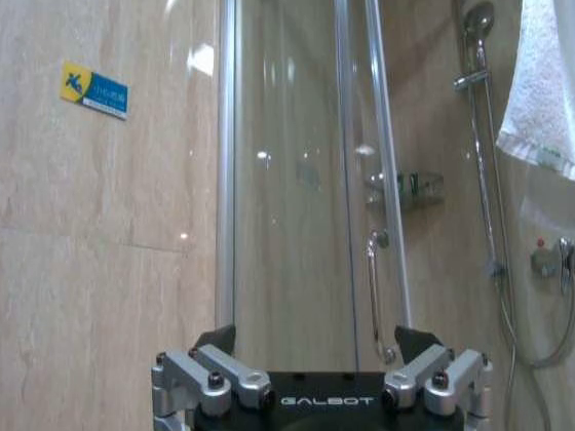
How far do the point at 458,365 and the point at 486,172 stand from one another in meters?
1.133

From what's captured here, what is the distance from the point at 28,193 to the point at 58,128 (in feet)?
0.365

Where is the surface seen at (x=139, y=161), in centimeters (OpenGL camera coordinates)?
(-33.1, 9.1, -75.9)

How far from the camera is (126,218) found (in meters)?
0.720

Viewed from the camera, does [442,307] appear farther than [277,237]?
Yes

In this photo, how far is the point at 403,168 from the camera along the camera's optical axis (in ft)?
4.308

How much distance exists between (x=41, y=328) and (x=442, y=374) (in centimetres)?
68.6

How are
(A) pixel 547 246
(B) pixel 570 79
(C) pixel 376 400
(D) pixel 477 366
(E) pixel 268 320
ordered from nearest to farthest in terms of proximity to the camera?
(C) pixel 376 400 → (D) pixel 477 366 → (B) pixel 570 79 → (E) pixel 268 320 → (A) pixel 547 246

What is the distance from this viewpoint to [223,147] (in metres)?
0.899

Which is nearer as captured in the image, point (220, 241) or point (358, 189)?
point (358, 189)

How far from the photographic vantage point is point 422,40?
1.332 m

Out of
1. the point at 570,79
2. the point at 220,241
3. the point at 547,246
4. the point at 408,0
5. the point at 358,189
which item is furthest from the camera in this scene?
the point at 408,0

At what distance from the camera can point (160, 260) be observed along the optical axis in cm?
74.9

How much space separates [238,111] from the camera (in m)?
0.916

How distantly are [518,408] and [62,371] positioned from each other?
1.155 m

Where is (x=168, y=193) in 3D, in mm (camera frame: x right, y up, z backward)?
(-276, 39, -790)

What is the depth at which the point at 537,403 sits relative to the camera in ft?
2.994

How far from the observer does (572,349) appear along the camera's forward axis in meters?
0.873

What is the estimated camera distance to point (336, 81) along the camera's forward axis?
64.0 centimetres

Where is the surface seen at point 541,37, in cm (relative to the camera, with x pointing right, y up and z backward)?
(30.1, 15.8, -38.5)

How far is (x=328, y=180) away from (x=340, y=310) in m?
0.192

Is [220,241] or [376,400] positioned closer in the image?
[376,400]

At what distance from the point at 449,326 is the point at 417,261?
21.6cm
